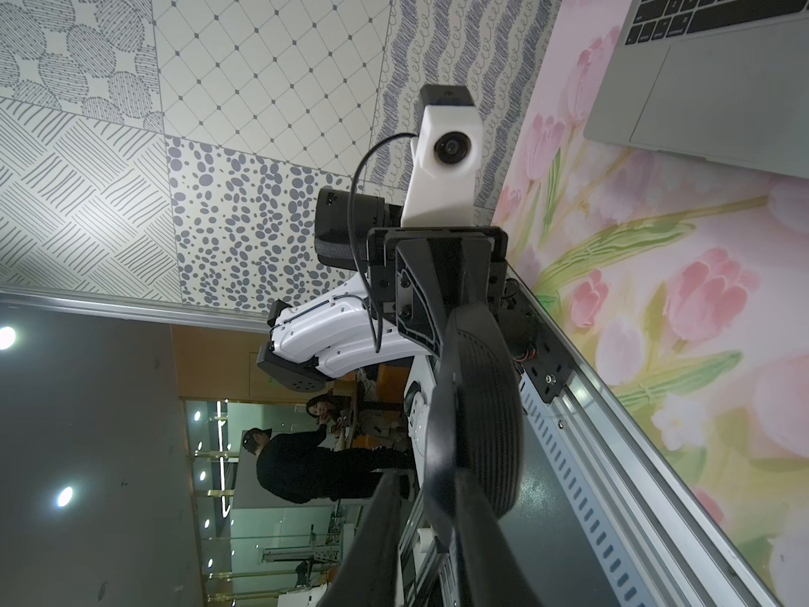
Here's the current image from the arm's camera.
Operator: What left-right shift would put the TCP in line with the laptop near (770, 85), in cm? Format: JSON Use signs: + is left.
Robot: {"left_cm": -25}
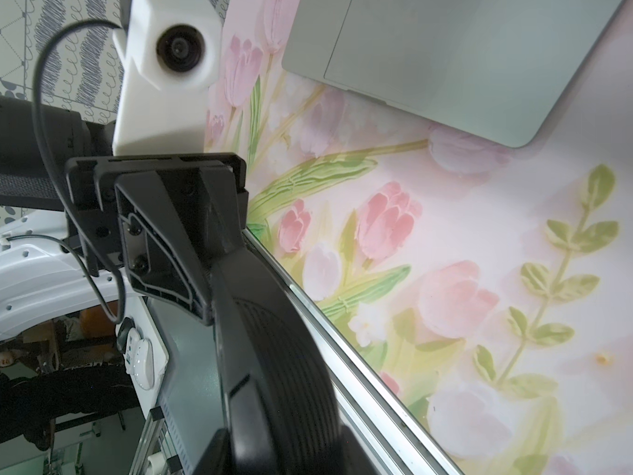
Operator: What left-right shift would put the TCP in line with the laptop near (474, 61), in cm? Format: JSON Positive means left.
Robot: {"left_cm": -15}
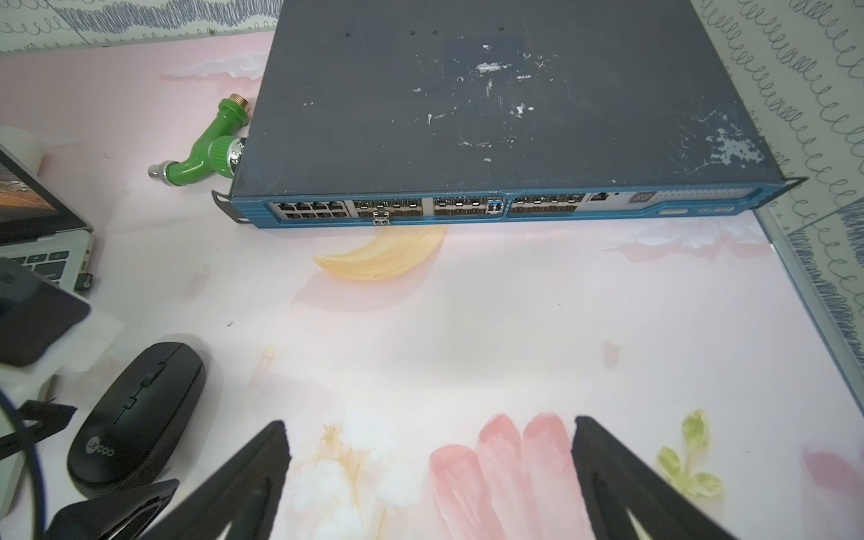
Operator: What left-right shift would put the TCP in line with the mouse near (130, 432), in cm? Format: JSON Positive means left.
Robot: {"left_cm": 20}
